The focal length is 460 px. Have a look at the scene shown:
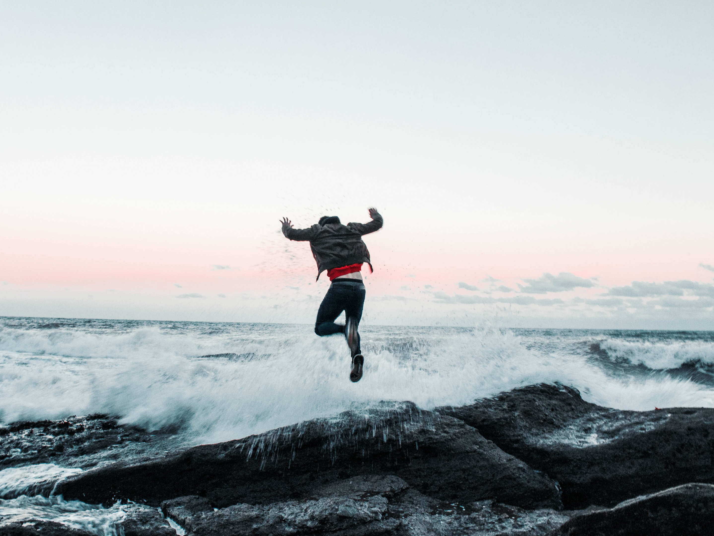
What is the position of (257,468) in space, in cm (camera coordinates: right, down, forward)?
(-86, 173, 393)

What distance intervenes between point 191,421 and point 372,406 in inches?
103

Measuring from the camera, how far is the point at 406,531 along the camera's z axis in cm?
301

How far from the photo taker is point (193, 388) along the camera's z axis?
21.3 ft

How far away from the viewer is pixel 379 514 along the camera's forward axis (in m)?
3.15

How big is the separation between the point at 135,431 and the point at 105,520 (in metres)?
2.68

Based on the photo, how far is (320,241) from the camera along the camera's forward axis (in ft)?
17.6

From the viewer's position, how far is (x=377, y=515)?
123 inches

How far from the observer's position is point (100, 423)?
6.04 meters

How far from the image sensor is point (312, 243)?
5404 mm

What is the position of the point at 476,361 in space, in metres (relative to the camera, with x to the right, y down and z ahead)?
(1.53, 1.22, 6.26)

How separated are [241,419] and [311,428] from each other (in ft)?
5.35

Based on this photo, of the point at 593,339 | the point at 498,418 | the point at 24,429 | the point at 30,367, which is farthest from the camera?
the point at 593,339

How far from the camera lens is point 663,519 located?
235 cm

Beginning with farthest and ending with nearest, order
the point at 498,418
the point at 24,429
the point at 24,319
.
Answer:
the point at 24,319 > the point at 24,429 > the point at 498,418

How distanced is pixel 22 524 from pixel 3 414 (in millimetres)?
5129

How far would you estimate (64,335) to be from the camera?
20.0 m

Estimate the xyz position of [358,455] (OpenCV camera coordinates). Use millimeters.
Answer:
(1, 1616, 4017)

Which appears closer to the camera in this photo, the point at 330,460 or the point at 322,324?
the point at 330,460

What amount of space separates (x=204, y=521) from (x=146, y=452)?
2.02m

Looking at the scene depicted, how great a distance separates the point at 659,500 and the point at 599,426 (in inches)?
100

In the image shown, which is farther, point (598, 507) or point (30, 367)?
point (30, 367)

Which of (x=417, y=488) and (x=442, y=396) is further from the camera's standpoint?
(x=442, y=396)
